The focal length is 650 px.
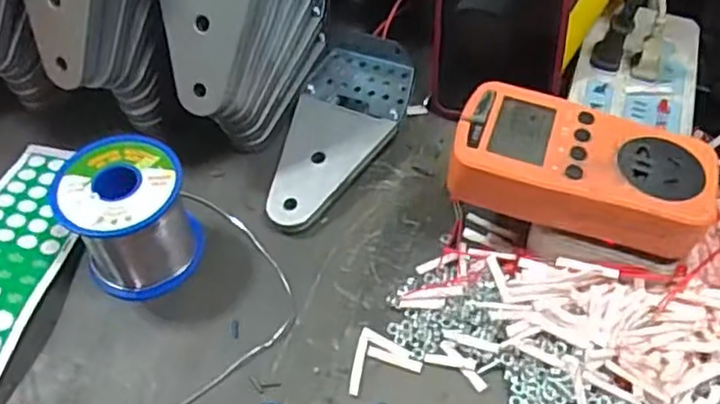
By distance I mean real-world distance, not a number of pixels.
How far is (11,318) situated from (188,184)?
4.83 inches

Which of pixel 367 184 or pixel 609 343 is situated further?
pixel 367 184

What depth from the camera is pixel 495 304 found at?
1.131 feet

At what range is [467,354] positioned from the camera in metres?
0.34

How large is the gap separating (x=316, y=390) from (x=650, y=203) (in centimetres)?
18.6

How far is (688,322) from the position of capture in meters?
0.33

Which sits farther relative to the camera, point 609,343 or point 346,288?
point 346,288

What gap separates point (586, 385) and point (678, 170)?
116 millimetres

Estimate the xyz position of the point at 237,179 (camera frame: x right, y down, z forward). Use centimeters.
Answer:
(-7.9, -1.4, 41.9)

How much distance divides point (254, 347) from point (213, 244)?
72mm

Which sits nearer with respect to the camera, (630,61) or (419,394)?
(419,394)

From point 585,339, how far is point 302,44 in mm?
256

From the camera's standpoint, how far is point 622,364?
1.046ft

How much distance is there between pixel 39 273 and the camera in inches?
14.34

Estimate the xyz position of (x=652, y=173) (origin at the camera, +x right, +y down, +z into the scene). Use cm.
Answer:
(14.4, -1.4, 32.4)

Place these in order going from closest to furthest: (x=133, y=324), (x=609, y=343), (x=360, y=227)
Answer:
(x=609, y=343) < (x=133, y=324) < (x=360, y=227)

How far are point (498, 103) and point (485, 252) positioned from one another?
84 mm

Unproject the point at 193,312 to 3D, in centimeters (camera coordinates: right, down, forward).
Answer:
(-9.2, 6.1, 36.4)

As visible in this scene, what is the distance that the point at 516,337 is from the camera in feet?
1.09

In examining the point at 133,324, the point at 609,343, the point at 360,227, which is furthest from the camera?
the point at 360,227

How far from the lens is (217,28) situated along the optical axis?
364mm

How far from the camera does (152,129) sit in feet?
1.46

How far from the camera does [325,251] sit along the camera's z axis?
0.39 meters
